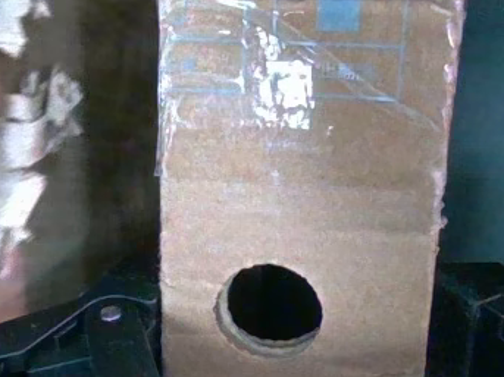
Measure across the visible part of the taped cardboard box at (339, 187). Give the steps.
True size ≈ 5.4 cm
Edges: (160, 187), (443, 187)
Apparent size = 443 - 160 = 283 px
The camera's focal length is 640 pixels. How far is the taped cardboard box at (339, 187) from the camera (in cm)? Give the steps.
Depth = focal length × true size / apparent size = 640 × 5.4 / 283 = 12.2 cm
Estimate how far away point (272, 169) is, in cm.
12.2
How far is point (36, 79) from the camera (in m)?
0.15
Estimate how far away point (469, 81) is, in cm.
27.1
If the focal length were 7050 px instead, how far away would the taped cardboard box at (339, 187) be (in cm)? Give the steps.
Depth = focal length × true size / apparent size = 7050 × 5.4 / 283 = 134.5 cm
